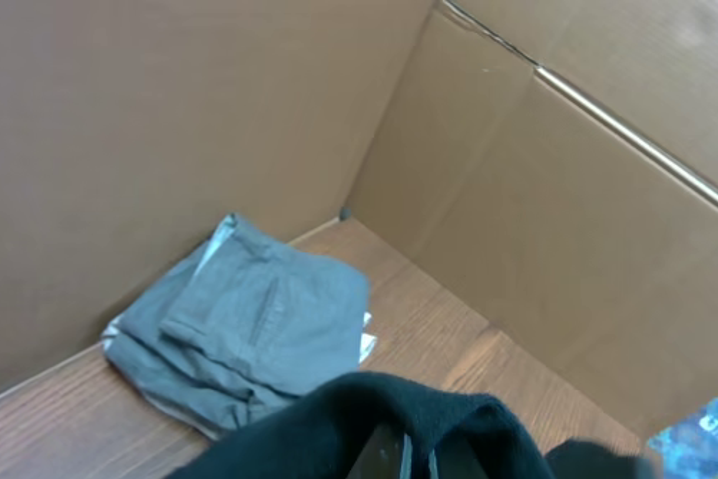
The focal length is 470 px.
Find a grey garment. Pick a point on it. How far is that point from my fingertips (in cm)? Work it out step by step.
Where the fingertips would meet: pixel (417, 424), depth ≈ 9.5 cm
Grey garment: pixel (240, 336), depth ≈ 57.4 cm
Forward = object depth − fingertip depth = 57.4 − 9.5 = 47.9 cm
Right of the fingertips ≈ -22.4 cm
Down from the fingertips ≈ 6.1 cm
Total distance = √(forward² + right² + down²) = √(47.9² + (-22.4)² + 6.1²) = 53.2 cm
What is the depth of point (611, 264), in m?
0.821
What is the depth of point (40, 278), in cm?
46.1
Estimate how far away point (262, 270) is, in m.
0.659
